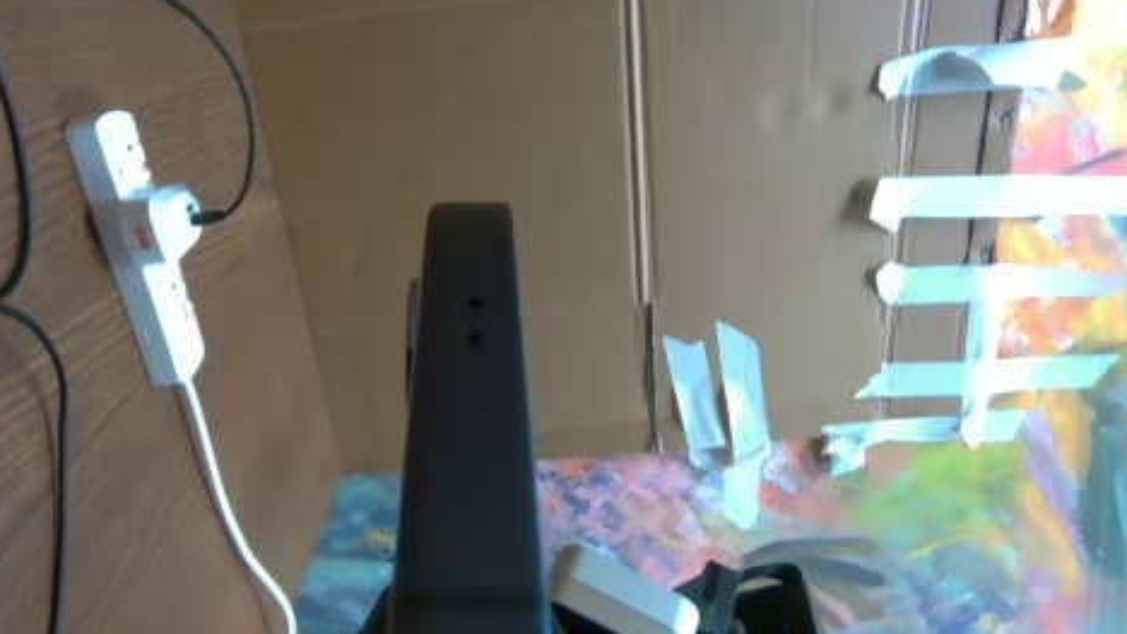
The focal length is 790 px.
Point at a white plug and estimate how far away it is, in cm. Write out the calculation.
Location: (145, 225)
Opposite edges: (112, 112), (197, 368)
Span in pixels = √((197 − 112)² + (368 − 112)²) = 270 px
Actual span ≈ 20.4 cm
Depth = focal length × actual span ÷ span in pixels = 790 × 20.4 ÷ 270 = 59.7 cm
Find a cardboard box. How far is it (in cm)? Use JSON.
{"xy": [600, 66], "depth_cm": 90.0}
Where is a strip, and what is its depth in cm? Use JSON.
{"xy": [911, 196], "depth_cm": 94.5}
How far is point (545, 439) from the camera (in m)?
1.10
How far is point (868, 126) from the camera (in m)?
0.91
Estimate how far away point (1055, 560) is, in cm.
115.3
